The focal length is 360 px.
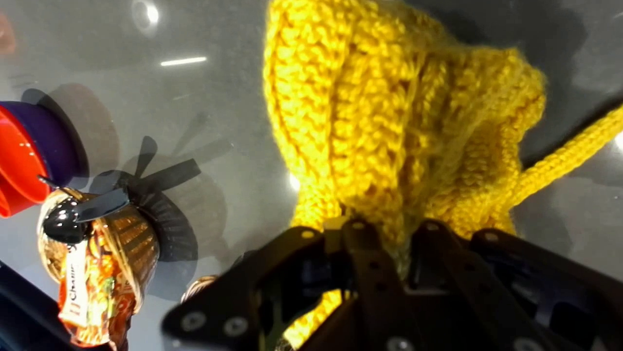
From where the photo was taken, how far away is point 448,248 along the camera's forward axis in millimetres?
109

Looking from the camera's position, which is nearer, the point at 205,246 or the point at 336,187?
the point at 336,187

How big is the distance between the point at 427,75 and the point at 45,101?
49.9 cm

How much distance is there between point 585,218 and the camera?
0.684 feet

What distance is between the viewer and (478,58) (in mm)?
135

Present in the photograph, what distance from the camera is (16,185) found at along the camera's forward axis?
0.504 meters

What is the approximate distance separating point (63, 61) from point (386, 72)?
41.1 cm

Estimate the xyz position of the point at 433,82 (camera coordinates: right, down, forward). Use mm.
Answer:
(45, -34, 131)

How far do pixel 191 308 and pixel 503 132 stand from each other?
143 millimetres

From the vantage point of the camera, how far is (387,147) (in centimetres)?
13.0

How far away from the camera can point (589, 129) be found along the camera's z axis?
18.4 centimetres

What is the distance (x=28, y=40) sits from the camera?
409mm

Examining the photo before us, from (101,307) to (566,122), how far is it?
475 millimetres

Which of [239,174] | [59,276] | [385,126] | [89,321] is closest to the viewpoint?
[385,126]

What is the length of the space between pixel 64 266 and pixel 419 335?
0.540 meters

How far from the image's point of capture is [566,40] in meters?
0.177

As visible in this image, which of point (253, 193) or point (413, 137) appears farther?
point (253, 193)

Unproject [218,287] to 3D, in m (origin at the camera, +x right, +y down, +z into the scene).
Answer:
(-0.025, 0.030, 0.094)

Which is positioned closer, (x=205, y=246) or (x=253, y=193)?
(x=253, y=193)

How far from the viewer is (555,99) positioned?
190 mm

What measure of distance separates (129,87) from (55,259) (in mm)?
296

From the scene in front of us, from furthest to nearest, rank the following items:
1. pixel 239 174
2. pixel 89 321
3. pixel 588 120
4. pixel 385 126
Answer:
pixel 89 321 → pixel 239 174 → pixel 588 120 → pixel 385 126

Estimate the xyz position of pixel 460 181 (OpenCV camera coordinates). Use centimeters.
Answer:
(6.4, 0.3, 15.4)
